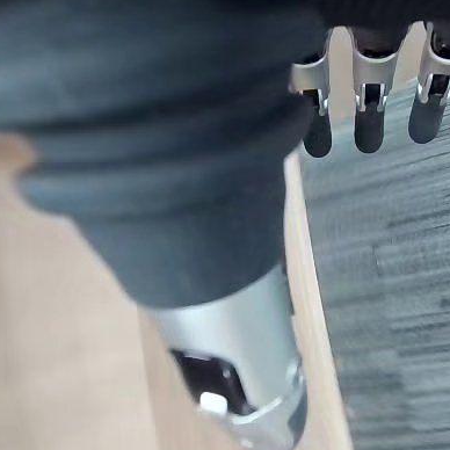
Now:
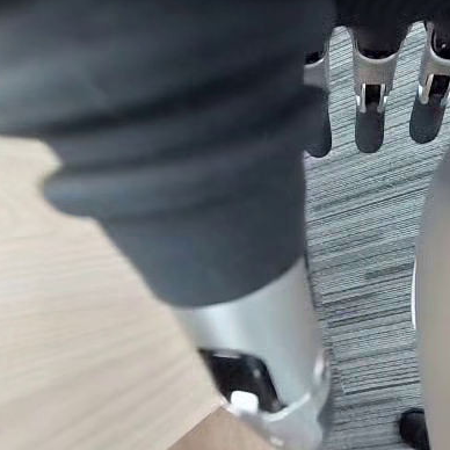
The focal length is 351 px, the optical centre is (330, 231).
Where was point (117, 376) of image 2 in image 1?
hidden
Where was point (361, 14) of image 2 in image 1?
on the gripper
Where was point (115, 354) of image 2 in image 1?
hidden
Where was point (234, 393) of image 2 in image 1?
on the gripper
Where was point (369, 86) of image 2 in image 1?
on the gripper
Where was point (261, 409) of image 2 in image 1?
on the gripper
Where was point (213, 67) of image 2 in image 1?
on the gripper
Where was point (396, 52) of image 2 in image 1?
on the gripper
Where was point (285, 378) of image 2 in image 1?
on the gripper
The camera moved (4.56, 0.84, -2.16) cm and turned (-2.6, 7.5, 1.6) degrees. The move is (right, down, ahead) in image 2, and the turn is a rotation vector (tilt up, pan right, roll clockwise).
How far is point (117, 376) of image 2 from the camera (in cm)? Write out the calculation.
Match in image 1: hidden, so can't triangulate
Estimated depth ≈ 31.2 cm
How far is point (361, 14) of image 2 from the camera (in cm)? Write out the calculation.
Match in image 1: it moves with the camera, so can't triangulate
Estimated depth ≈ 6.6 cm
